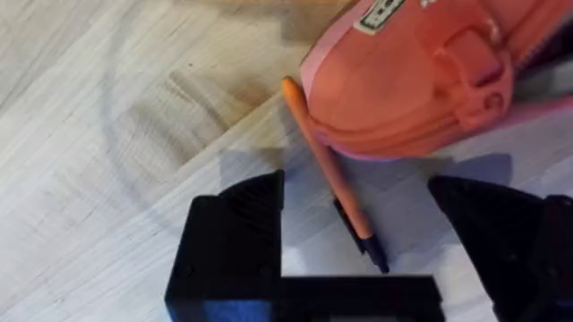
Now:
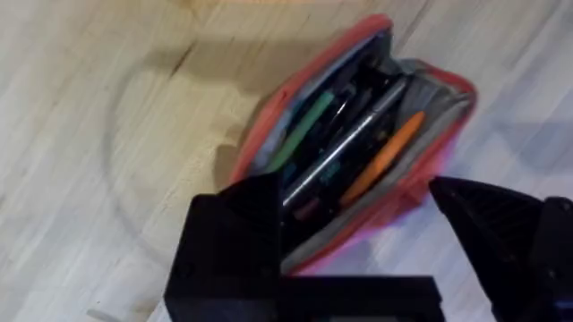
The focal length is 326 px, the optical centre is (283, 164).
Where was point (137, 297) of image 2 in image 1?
[249, 75]
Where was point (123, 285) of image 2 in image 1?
[236, 51]
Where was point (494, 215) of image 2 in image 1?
on the gripper
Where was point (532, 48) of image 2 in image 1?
out of view
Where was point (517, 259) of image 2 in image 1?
on the gripper
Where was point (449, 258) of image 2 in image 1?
out of view
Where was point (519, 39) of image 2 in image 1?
out of view
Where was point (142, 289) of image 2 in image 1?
[260, 66]
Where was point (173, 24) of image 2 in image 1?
out of view
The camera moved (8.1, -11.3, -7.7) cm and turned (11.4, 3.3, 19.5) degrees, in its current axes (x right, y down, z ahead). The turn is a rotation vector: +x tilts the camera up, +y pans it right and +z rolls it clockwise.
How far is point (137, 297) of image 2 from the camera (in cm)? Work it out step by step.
Match in image 1: (249, 75)
Lens distortion: small
Corrected for the turn = (249, 75) rotated by (-11.4, -3.3, -19.5) degrees = (215, 159)
Shift in y = 159 - 297 = -138 px
Pixels from centre = 159 - 164 = -5 px
Depth = (focal length × move down - pixels from centre × move ahead) / shift = (326 × (-11.3) - (-5) × (-7.7)) / (-138) = (-3683.8 - 38.5) / (-138) = -3722.3 / (-138) = 27.0 cm
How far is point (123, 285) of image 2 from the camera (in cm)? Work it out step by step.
Match in image 1: (236, 51)
Lens distortion: small
Corrected for the turn = (236, 51) rotated by (-11.4, -3.3, -19.5) degrees = (196, 142)
Shift in y = 142 - 285 = -143 px
Pixels from centre = 142 - 164 = -22 px
Depth = (focal length × move down - pixels from centre × move ahead) / shift = (326 × (-11.3) - (-22) × (-7.7)) / (-143) = (-3683.8 - 169.4) / (-143) = -3853.2 / (-143) = 26.9 cm
